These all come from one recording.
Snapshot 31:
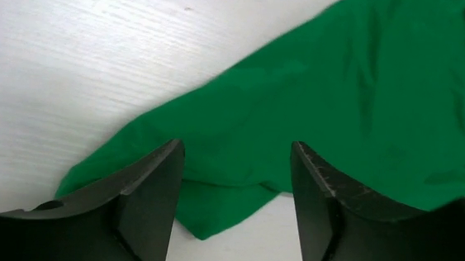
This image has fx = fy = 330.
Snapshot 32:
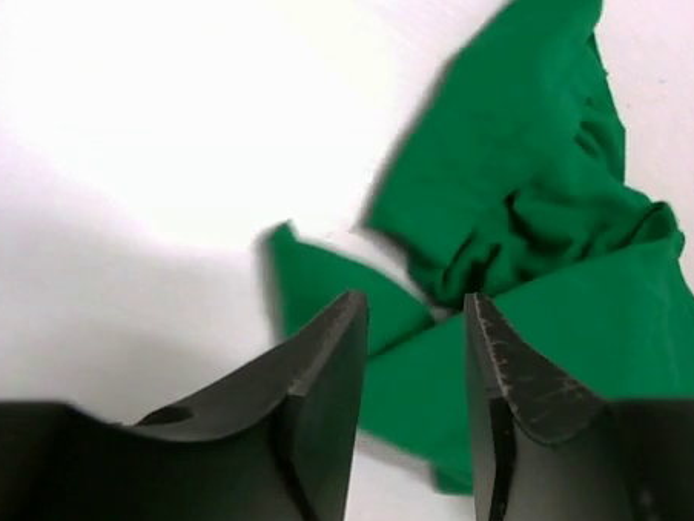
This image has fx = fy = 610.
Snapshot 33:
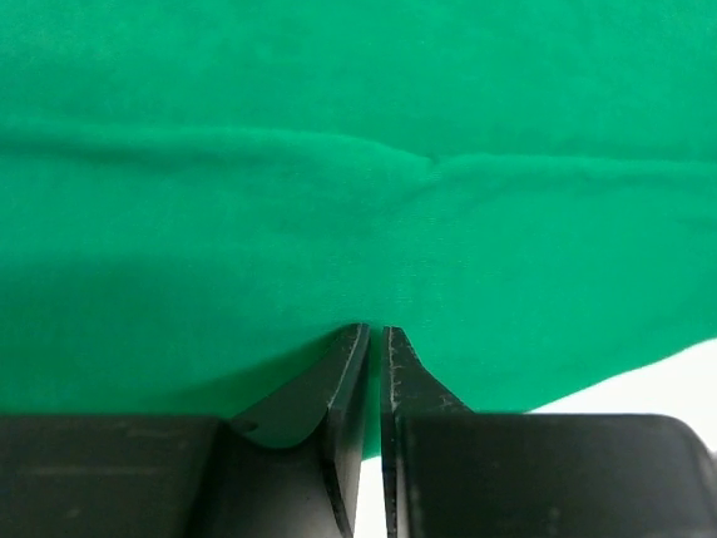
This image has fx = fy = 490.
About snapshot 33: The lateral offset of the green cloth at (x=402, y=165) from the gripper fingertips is 0.008 meters to the right.
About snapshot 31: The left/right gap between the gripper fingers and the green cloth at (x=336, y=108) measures 0.083 meters to the right.
